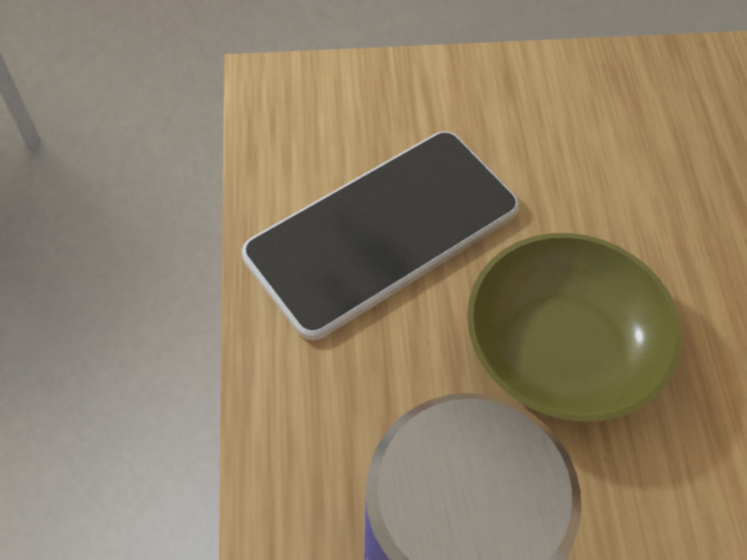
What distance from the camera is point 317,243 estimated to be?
0.483m

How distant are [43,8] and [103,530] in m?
1.058

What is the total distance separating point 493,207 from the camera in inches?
19.55

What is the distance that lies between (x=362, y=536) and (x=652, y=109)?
1.002ft

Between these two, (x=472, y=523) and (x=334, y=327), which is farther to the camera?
(x=334, y=327)

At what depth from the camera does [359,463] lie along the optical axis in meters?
0.430

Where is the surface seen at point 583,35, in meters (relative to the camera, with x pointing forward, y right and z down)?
(1.783, 0.408, -0.475)

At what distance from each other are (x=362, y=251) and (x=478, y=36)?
1391 mm

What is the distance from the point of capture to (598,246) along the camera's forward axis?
46.7cm

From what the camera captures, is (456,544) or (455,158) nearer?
(456,544)

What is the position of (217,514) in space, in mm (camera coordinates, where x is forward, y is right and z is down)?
(1293, -220, 330)

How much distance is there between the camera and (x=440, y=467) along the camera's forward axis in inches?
12.43

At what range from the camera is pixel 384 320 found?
1.540 ft

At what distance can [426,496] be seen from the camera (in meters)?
0.310

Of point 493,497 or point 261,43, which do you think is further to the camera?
point 261,43

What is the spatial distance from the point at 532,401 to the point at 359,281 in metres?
0.108

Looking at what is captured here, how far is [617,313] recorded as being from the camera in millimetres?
467

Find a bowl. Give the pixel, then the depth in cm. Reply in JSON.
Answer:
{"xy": [574, 327], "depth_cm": 46.4}
